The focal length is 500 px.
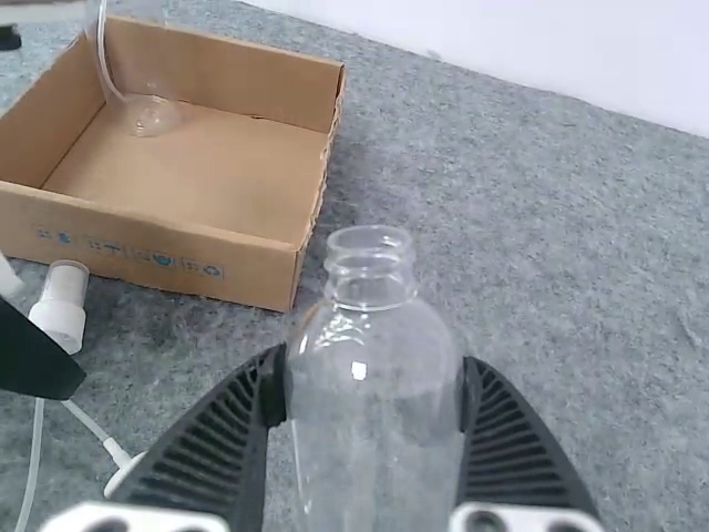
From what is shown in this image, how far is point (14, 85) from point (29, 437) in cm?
30.1

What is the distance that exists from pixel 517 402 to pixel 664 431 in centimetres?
27.8

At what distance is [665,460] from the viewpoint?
311 mm

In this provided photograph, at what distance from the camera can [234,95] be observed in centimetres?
40.3

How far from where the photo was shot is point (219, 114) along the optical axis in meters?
0.411

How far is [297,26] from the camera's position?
52.7 centimetres

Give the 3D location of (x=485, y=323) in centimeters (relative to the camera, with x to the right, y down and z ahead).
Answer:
(8.4, 3.8, 34.5)

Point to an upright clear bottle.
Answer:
(370, 331)

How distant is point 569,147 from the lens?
18.77 inches

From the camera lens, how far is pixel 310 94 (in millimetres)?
393

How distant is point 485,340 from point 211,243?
0.618 ft

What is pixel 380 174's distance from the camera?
0.411 m

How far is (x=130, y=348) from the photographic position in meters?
0.285

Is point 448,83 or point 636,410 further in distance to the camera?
point 448,83

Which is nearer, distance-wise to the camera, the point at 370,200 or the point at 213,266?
the point at 213,266

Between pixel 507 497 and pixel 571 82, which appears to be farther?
pixel 571 82

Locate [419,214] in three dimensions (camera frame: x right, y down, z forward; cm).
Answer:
(4.3, -4.2, 39.6)

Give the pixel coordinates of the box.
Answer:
[187,167]

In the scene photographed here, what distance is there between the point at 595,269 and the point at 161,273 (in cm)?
31.7
